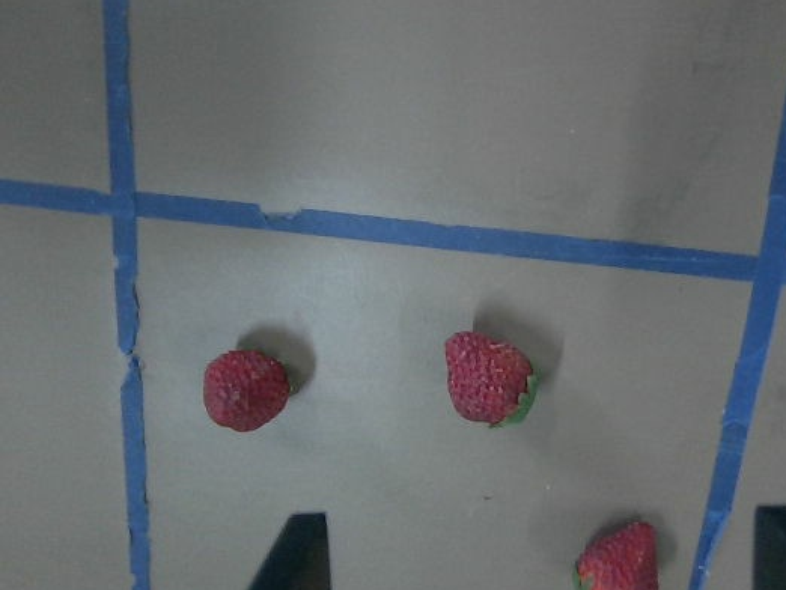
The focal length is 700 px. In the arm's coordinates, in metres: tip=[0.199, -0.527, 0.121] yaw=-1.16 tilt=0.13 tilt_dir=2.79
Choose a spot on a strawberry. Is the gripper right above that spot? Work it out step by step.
Strawberry: pixel (490, 374)
Spot straight below the gripper: (544, 366)
Gap right in the picture ≈ -0.019 m
Gap up in the picture ≈ 0.007 m
Picture right, in the arm's axes = (cos(yaw), sin(yaw)) = (cos(-1.16), sin(-1.16)) = (0.399, -0.917)
Picture up, in the arm's axes = (-sin(yaw), cos(yaw)) = (0.917, 0.399)
Move = gap right × picture right + gap up × picture up = -0.019 × (0.399, -0.917) + 0.007 × (0.917, 0.399) = (-0.001, 0.020) m
Target = tip + move = (0.199, -0.527) + (-0.001, 0.020) = (0.198, -0.507) m
Distance to move = √((-0.001)² + 0.020²) = 0.02002 m
Lined up (within 0.02 m)? 0.02002 ≥ 0.02, so no
